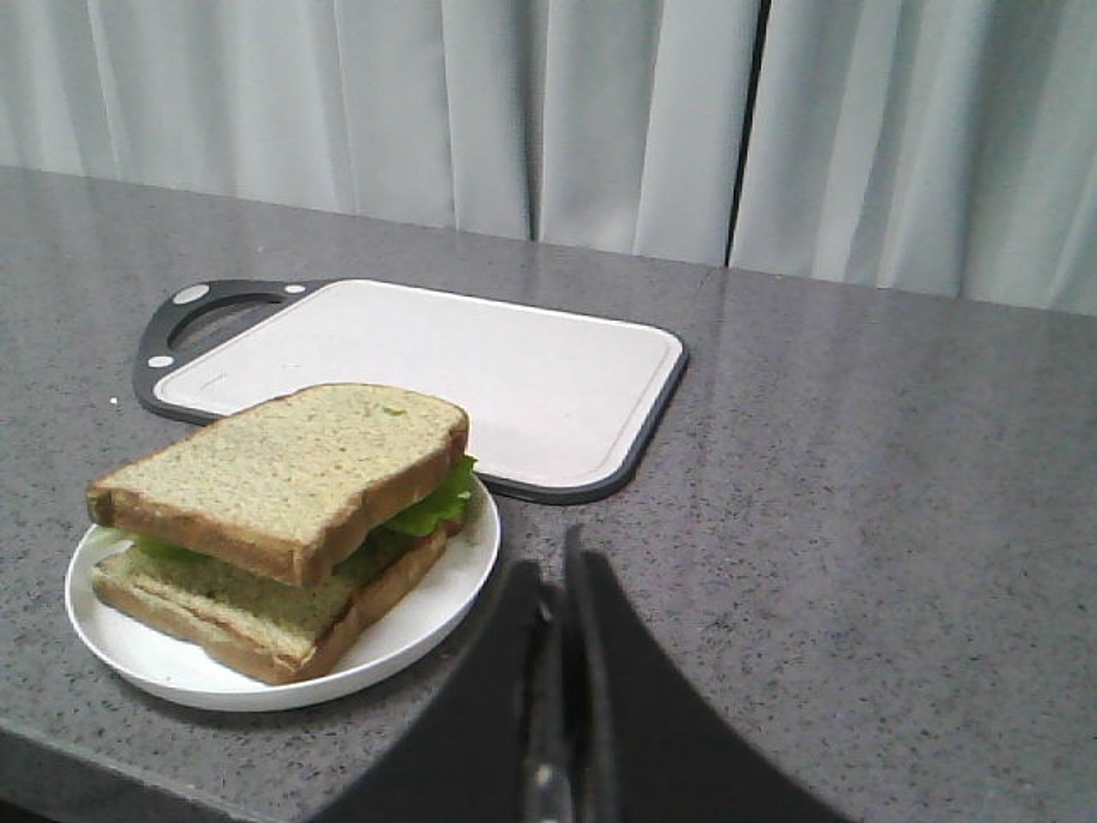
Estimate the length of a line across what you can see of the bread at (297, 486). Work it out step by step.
Real span ~ 13.7 cm
Opposite edges: (180, 544), (459, 409)
Span in pixels = sqrt((459 - 180)**2 + (544 - 409)**2) = 310 px
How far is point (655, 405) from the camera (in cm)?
53.0
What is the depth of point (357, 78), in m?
0.835
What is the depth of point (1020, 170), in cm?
69.6
